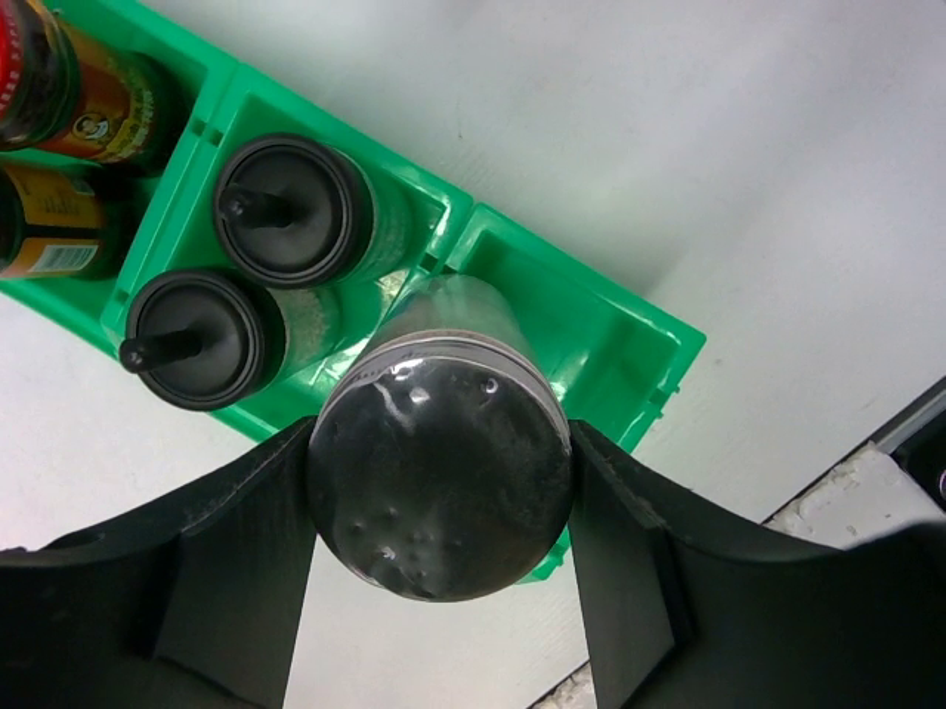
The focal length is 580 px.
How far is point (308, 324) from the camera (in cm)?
28.3
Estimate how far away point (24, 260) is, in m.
0.262
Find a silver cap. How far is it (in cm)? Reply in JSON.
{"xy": [439, 480], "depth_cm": 12.0}
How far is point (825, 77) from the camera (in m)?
0.301
